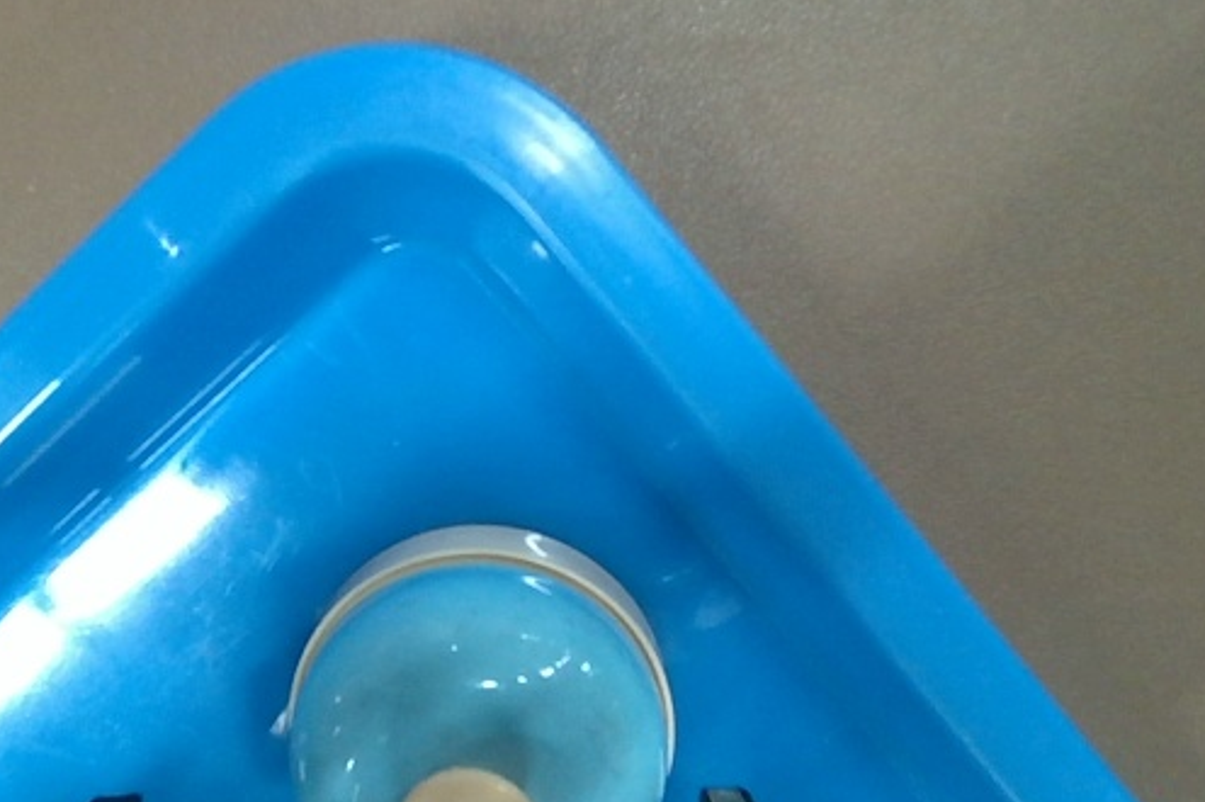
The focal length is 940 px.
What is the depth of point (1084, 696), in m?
0.162
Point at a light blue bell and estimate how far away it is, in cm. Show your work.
Pixel: (479, 759)
Edge pixels: (293, 767), (668, 700)
Span in pixels = sqrt((668 - 293)^2 + (767 - 700)^2) = 381 px
True span ≈ 5.7 cm
Depth = focal length * true span / span in pixels = 940 * 5.7 / 381 = 14.1 cm
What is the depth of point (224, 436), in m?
0.157
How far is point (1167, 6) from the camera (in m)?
0.140
